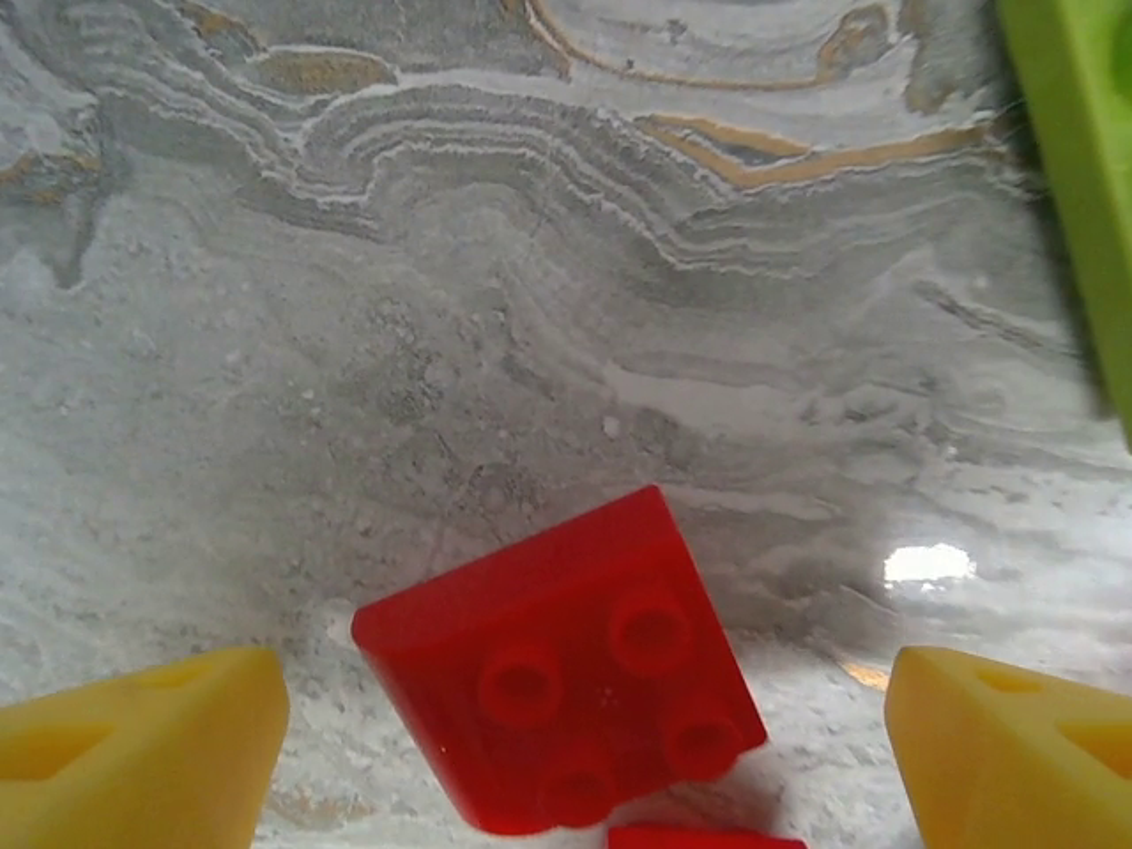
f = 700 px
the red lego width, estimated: 4.2 centimetres.
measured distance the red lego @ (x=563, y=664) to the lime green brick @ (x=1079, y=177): 8.5 centimetres.
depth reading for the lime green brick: 8.1 centimetres.
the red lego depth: 8.4 centimetres.
